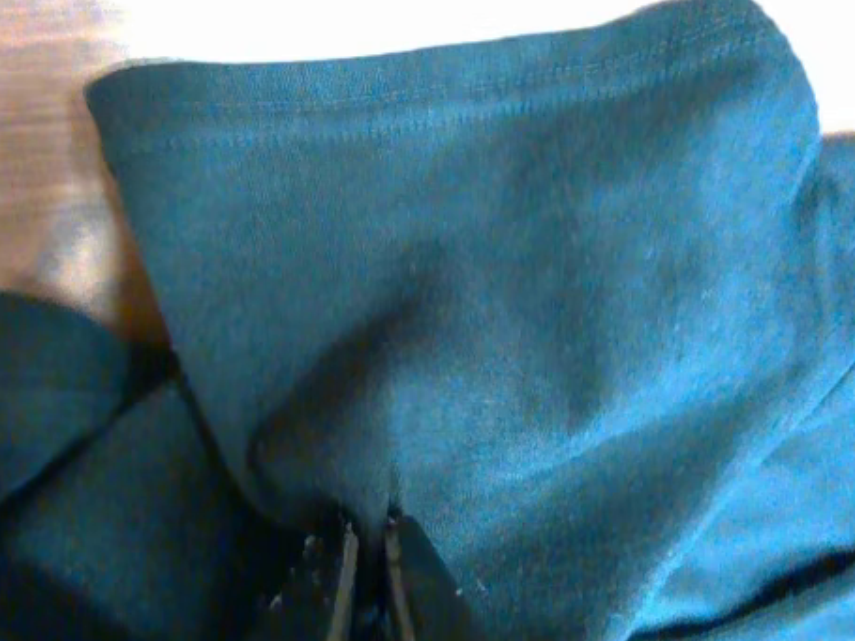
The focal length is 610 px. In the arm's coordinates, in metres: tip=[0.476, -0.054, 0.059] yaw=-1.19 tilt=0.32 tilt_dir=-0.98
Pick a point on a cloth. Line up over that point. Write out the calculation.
Cloth: at (566, 307)
Spot straight below the gripper: (310, 402)
Error right in the image: about 0.069 m
Error up in the image: about 0.012 m
Image right, in the arm's axes = (cos(yaw), sin(yaw)) = (cos(-1.19), sin(-1.19)) = (0.372, -0.928)
Image up, in the arm's axes = (-sin(yaw), cos(yaw)) = (0.928, 0.372)
Move = error right * image right + error up * image up = 0.069 * (0.372, -0.928) + 0.012 * (0.928, 0.372) = (0.037, -0.060) m
Goal = tip + move = (0.476, -0.054) + (0.037, -0.060) = (0.513, -0.114) m
Distance to move = sqrt(0.037^2 + (-0.060)^2) = 0.070 m
Lined up to begin with (within 0.02 m)? 0.070 >= 0.02, so no
